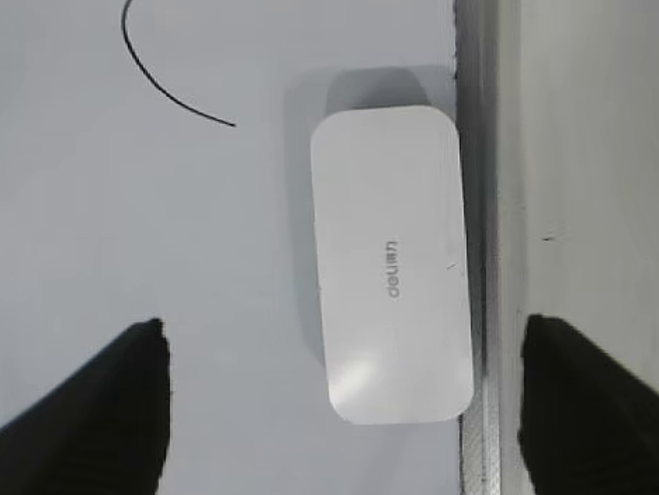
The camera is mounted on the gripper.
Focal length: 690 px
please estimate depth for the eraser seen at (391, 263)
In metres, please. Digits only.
0.270
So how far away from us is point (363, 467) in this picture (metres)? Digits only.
0.315
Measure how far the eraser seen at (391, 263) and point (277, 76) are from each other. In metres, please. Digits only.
0.096
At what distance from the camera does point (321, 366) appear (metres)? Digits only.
0.311
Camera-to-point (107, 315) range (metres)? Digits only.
0.316
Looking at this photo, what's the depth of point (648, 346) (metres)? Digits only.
0.306
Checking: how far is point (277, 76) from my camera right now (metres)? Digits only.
0.295
